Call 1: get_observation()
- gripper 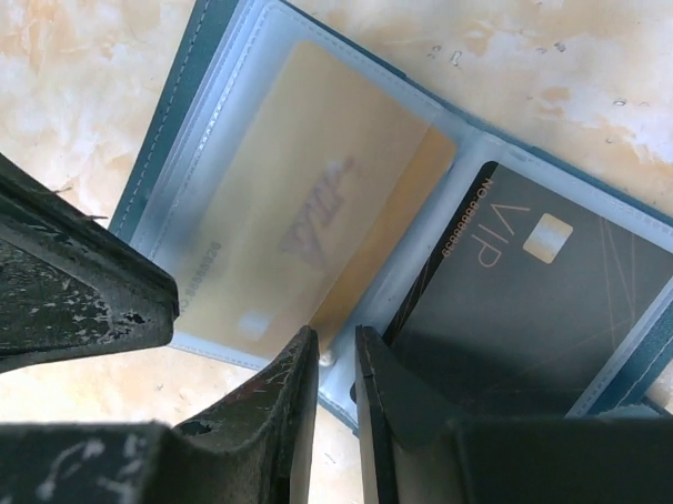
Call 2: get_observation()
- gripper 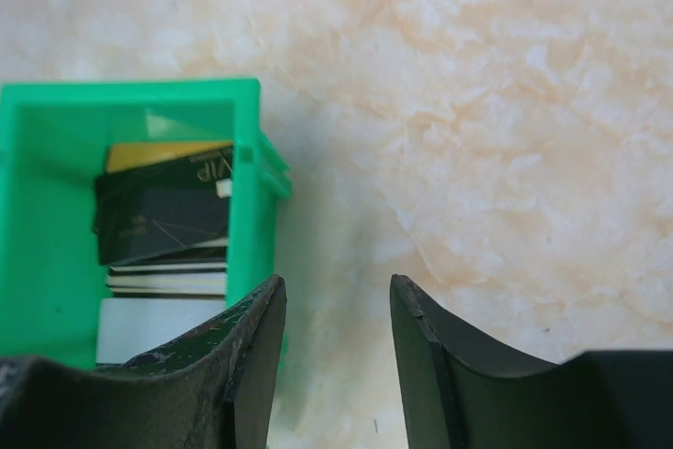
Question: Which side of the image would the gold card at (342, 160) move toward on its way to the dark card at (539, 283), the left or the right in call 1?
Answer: Right.

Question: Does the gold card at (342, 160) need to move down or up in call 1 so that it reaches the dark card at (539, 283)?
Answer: Down.

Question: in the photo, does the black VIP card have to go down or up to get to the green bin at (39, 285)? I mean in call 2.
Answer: Down.

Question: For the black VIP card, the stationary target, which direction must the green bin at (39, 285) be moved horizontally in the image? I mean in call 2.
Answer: Right.

